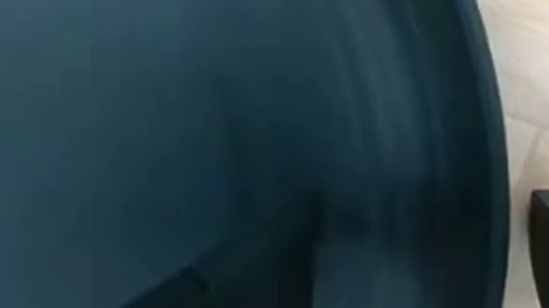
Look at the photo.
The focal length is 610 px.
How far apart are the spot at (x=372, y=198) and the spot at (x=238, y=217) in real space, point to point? 0.025 meters
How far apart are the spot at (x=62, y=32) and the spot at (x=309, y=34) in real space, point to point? 0.044 meters
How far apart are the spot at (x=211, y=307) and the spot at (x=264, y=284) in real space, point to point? 0.009 meters
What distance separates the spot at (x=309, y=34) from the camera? 0.104 meters
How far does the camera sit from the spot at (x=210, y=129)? 0.110 meters
